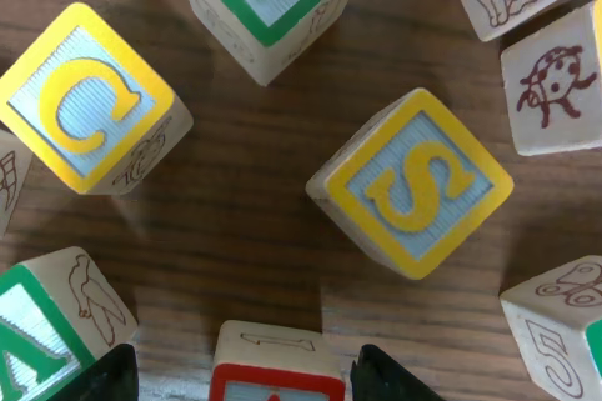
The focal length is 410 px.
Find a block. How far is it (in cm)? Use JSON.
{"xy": [83, 100], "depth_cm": 8.4}
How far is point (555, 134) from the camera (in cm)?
9.7
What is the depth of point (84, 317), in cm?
9.3
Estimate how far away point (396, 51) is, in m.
0.111
